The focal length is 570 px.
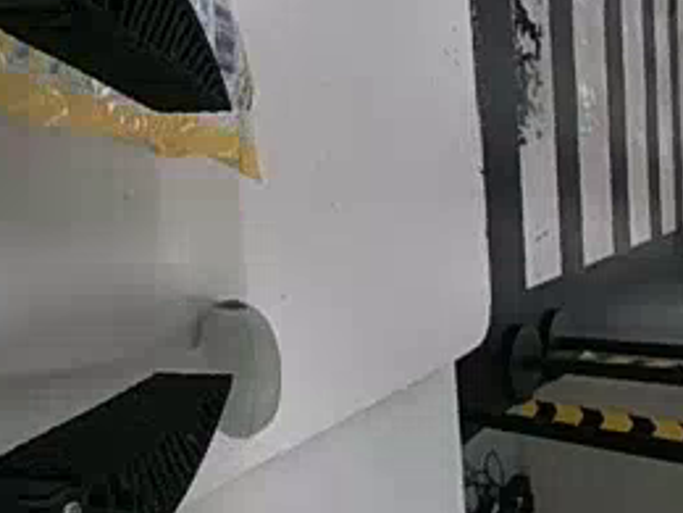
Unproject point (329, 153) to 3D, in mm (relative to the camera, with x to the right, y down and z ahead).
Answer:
(-7, -76, 424)

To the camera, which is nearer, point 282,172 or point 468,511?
point 282,172

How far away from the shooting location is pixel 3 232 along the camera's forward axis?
27.8 cm

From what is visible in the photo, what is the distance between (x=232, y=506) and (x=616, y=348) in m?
2.404

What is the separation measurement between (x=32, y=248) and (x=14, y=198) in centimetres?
2.4

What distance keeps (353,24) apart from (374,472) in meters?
0.382

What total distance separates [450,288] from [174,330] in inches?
11.18

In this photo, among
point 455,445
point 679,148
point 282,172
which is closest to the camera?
point 282,172

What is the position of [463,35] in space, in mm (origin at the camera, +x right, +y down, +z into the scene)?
(123, -223, 557)

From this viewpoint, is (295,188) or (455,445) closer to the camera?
(295,188)

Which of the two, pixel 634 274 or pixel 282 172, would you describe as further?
pixel 634 274

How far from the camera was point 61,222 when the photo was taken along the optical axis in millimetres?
295

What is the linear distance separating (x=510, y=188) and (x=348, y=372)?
6.574ft

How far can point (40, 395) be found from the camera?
11.49 inches

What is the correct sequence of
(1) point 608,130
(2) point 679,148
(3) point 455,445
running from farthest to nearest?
(2) point 679,148, (1) point 608,130, (3) point 455,445

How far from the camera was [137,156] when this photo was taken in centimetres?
32.1

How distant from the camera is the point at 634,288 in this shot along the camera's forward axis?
3.676 m

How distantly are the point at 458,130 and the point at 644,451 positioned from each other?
1.097 metres

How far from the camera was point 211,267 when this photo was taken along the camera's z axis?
355mm

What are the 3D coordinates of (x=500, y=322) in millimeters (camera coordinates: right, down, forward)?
(637, 264, 2225)

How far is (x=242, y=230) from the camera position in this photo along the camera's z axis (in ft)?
1.217

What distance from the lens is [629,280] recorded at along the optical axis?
356.5 centimetres

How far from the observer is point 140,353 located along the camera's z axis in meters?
0.326
